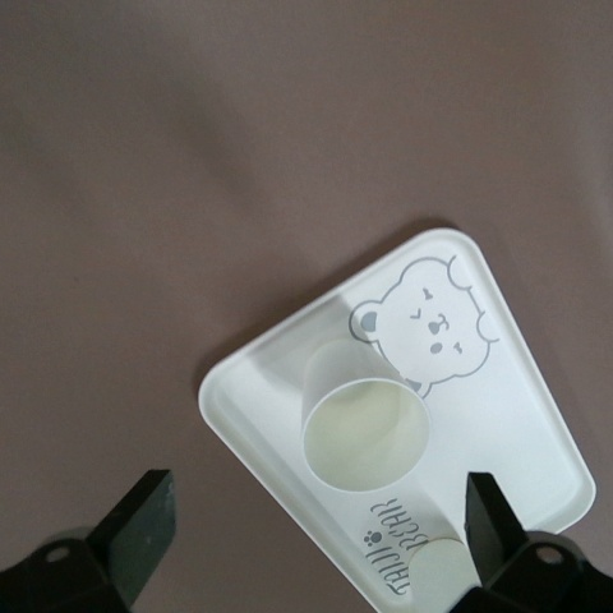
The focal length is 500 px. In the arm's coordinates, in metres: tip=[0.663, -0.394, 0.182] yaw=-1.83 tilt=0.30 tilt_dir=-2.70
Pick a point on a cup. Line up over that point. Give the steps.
Cup: pixel (342, 411)
Going straight down, the gripper lands at: (282, 324)
Gap right in the picture ≈ 0.039 m
Gap up in the picture ≈ -0.069 m
Picture right, in the arm's axes = (cos(yaw), sin(yaw)) = (cos(-1.83), sin(-1.83)) = (-0.256, -0.967)
Picture up, in the arm's axes = (-sin(yaw), cos(yaw)) = (0.967, -0.256)
Move = gap right × picture right + gap up × picture up = 0.039 × (-0.256, -0.967) + (-0.069) × (0.967, -0.256) = (-0.077, -0.020) m
Target = tip + move = (0.663, -0.394) + (-0.077, -0.020) = (0.586, -0.414) m
Distance to move = √((-0.077)² + (-0.020)²) = 0.080 m
Already lined up (within 0.02 m)? 0.080 ≥ 0.02, so no
